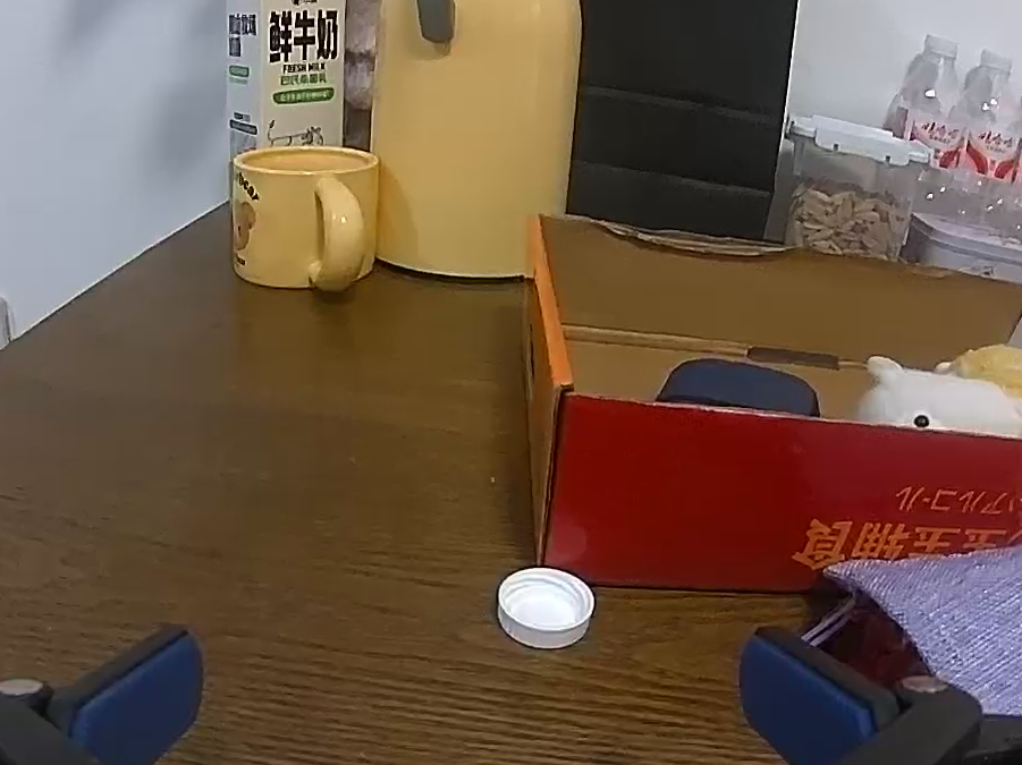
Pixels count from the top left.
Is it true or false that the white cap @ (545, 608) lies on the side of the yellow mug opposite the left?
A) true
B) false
A)
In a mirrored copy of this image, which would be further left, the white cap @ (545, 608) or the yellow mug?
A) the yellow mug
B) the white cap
B)
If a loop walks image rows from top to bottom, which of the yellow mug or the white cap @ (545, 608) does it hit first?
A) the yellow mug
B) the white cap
A)
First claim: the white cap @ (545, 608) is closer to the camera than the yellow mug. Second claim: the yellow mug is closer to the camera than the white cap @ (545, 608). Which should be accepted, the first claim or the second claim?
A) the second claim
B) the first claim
B)
